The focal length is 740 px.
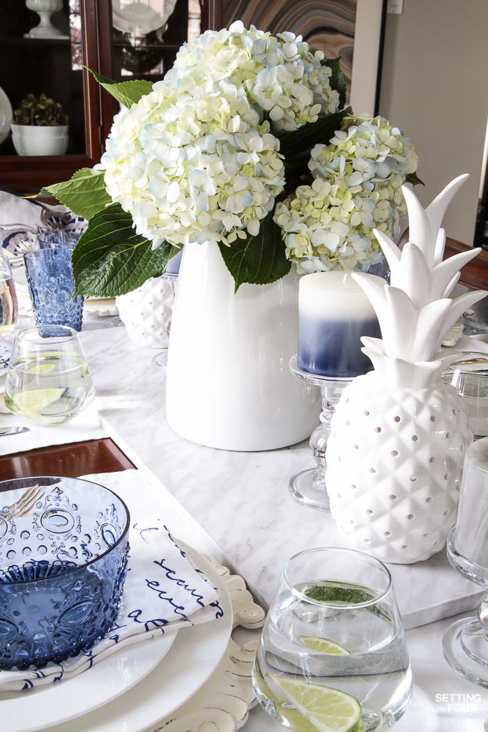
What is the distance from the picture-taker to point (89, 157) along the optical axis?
283 centimetres

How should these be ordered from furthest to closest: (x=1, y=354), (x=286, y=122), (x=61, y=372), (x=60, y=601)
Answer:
1. (x=1, y=354)
2. (x=61, y=372)
3. (x=286, y=122)
4. (x=60, y=601)

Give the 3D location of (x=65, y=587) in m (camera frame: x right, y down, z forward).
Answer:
(-0.11, 0.14, 0.46)

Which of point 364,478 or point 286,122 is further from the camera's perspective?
point 286,122

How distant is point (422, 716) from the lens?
19.6 inches

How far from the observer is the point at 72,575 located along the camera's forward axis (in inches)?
18.1

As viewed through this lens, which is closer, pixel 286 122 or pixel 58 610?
pixel 58 610

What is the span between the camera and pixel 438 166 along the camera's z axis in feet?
12.9

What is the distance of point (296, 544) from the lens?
68cm

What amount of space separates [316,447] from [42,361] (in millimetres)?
346

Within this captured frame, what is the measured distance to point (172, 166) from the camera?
0.69 m

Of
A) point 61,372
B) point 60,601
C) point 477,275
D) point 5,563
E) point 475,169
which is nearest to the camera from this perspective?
point 60,601

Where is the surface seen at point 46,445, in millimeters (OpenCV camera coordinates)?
(-236, 95, 883)

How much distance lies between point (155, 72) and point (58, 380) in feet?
7.43

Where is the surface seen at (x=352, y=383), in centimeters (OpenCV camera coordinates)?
(10, 2, 65)

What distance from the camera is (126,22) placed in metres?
2.71

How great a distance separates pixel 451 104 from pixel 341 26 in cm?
84

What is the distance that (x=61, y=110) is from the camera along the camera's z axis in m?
2.75

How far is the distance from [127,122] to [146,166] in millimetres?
69

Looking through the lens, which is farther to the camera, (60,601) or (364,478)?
(364,478)

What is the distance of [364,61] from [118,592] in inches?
137

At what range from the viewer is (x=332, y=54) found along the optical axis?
11.0 feet

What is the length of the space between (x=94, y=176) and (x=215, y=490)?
40 centimetres
